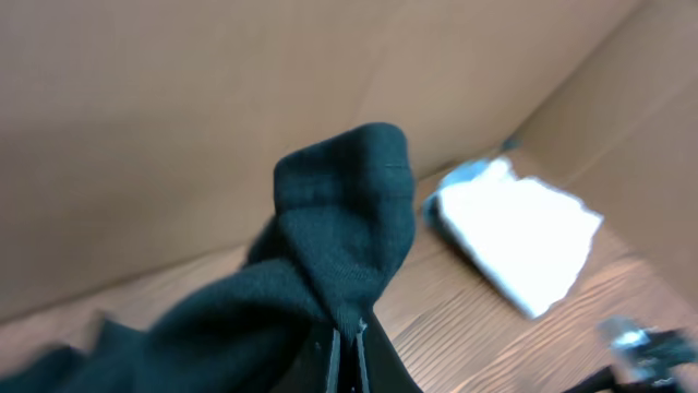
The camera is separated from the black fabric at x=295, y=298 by 0.095 m.
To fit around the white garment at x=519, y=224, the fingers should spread 0.266 m.
